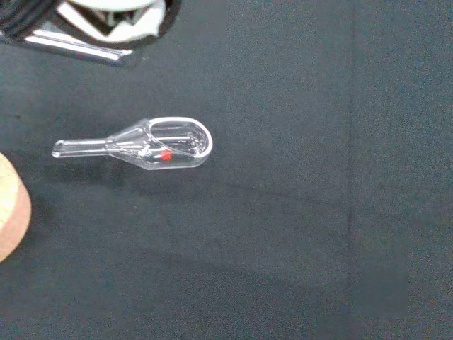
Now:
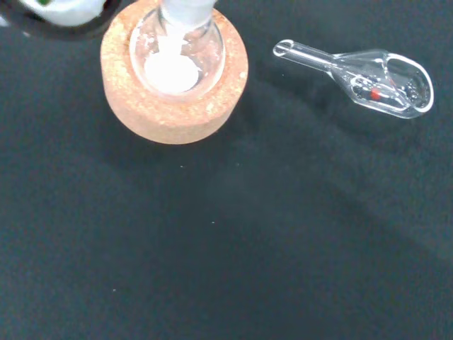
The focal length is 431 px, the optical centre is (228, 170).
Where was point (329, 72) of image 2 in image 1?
[109, 153]
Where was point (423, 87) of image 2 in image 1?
[201, 135]
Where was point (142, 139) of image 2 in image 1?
out of view
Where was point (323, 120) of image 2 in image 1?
[123, 195]
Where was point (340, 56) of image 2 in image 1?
[113, 136]
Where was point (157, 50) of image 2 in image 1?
out of view
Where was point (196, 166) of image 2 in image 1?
[3, 286]
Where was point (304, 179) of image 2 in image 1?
[117, 255]
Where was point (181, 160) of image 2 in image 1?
out of view
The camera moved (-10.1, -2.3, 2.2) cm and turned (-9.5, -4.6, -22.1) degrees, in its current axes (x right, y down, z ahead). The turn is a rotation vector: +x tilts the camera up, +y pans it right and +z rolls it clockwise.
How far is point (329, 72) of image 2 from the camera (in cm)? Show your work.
In image 1: (109, 153)
Lens distortion: small
With the camera's turn undone = (109, 153) rotated by (9.5, 4.6, 22.1) degrees = (171, 45)
Disparity in x = 171 - 329 = -158 px
Pixels from centre = 171 - 228 = -57 px
Depth = (focal length × move right - pixels from centre × move ahead) / disparity = (431 × (-10.1) - (-57) × 2.2) / (-158) = (-4353.1 - (-125.4)) / (-158) = -4227.7 / (-158) = 26.8 cm
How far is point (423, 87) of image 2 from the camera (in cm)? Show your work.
In image 1: (201, 135)
Lens distortion: small
With the camera's turn undone = (201, 135) rotated by (9.5, 4.6, 22.1) degrees = (264, 62)
Disparity in x = 264 - 423 = -159 px
Pixels from centre = 264 - 228 = 36 px
Depth = (focal length × move right - pixels from centre × move ahead) / disparity = (431 × (-10.1) - 36 × 2.2) / (-159) = (-4353.1 - 79.2) / (-159) = -4432.3 / (-159) = 27.9 cm
